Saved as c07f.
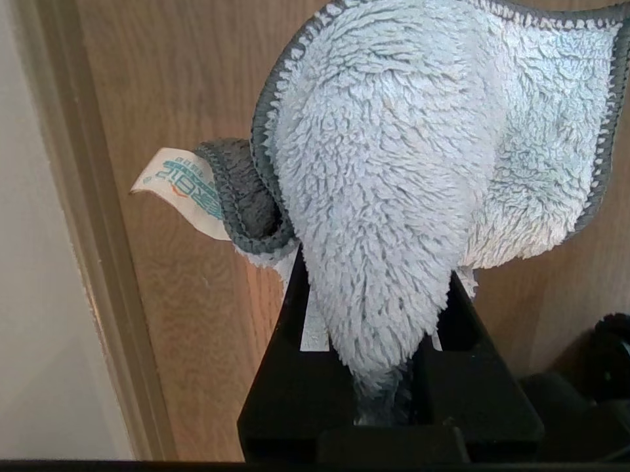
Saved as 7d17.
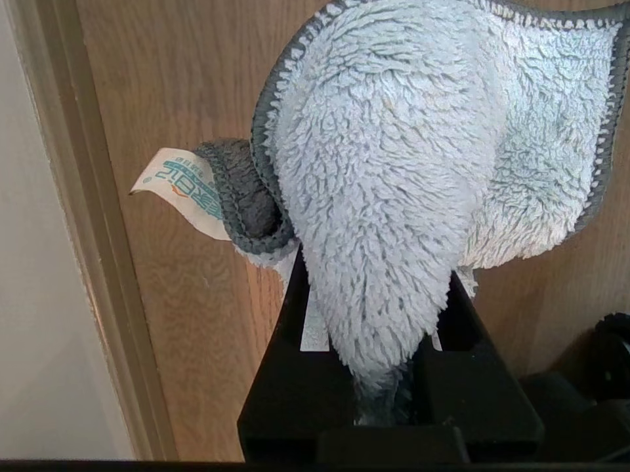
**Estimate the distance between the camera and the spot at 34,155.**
37.6 cm

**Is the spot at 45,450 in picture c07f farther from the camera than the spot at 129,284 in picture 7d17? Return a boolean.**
False

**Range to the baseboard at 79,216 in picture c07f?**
42.6 cm

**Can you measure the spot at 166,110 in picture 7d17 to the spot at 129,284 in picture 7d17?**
20.8 cm

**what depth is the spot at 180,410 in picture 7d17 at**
61.5 cm

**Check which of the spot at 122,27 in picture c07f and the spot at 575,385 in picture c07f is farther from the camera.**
The spot at 575,385 in picture c07f

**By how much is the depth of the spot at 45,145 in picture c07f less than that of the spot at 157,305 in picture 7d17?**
15.2 cm

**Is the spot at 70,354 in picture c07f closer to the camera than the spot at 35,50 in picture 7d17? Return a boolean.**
False

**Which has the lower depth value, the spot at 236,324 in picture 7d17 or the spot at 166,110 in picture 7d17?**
The spot at 166,110 in picture 7d17

